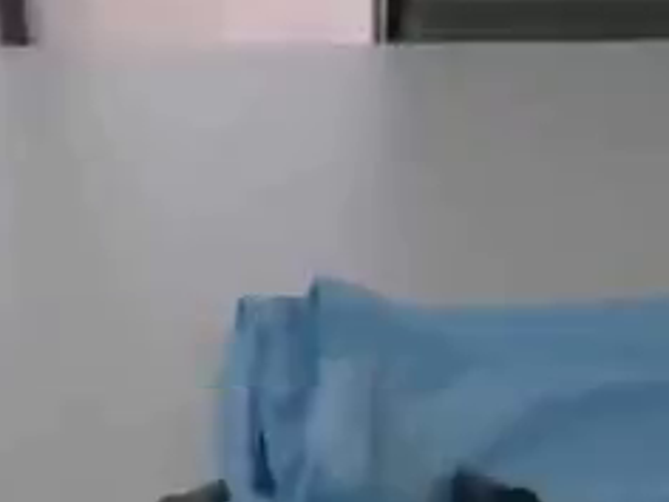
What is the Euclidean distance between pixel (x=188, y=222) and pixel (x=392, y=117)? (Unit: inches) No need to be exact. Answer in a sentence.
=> distance from pixel (x=188, y=222) to pixel (x=392, y=117) is roughly 5in
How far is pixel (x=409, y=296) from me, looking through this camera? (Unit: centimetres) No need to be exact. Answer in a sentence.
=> Measured from the camera, pixel (x=409, y=296) is 31cm away.
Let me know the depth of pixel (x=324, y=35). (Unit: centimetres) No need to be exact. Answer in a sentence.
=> Looking through the camera, pixel (x=324, y=35) is about 170cm away.
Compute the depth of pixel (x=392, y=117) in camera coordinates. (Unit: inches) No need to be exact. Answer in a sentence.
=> In this image, the depth of pixel (x=392, y=117) is roughly 18in.
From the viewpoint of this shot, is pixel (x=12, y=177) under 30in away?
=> Yes
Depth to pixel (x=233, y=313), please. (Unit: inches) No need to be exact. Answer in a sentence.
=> The estimated depth of pixel (x=233, y=313) from the camera is 12in.
